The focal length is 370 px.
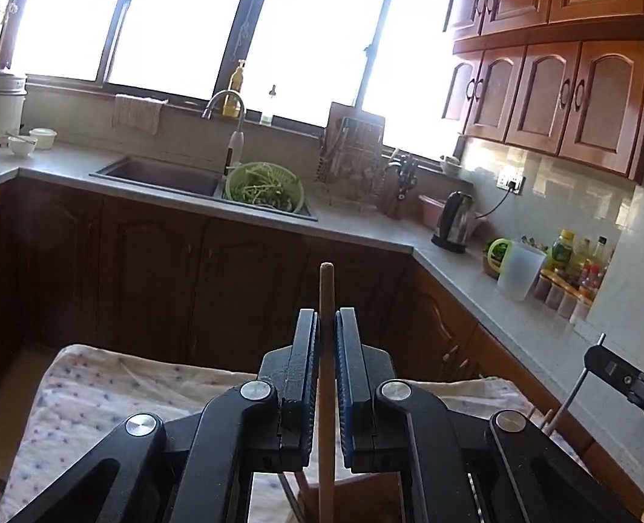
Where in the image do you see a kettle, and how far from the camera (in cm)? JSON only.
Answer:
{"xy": [456, 221], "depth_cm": 136.7}

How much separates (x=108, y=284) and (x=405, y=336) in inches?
41.18

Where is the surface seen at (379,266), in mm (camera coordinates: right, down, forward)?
(201, 17, 1313)

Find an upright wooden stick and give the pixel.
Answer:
[325,408]

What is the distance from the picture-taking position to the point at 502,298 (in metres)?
1.020

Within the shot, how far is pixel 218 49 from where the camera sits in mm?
1559

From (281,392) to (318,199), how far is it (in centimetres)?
152.5

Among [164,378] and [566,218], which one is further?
[566,218]

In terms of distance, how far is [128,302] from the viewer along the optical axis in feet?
3.901

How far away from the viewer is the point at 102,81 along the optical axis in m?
1.463

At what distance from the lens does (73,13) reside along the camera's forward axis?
1282mm

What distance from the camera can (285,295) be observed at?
50.98 inches

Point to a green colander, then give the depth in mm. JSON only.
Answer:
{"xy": [265, 187], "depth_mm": 1389}

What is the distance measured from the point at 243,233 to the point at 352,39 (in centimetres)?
121.1

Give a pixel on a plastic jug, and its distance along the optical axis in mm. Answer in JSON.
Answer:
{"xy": [519, 272], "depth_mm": 1035}

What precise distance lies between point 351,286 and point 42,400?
1079 mm

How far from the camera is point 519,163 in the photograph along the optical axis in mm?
1529

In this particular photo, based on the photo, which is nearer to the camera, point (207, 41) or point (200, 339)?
point (200, 339)

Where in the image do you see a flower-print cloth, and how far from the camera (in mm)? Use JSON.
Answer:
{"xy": [98, 390], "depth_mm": 407}

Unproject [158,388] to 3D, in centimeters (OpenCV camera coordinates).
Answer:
(-21.8, 17.5, 44.9)

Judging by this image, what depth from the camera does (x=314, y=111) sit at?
1.745 metres

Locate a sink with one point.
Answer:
[159,175]

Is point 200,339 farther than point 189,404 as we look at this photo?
Yes
